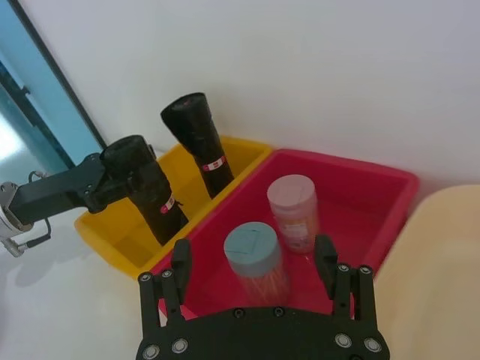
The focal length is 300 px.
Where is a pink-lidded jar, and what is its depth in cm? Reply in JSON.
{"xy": [290, 194], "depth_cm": 30.3}
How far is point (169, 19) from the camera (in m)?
0.397
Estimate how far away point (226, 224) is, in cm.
34.4
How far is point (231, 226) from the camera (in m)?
0.351
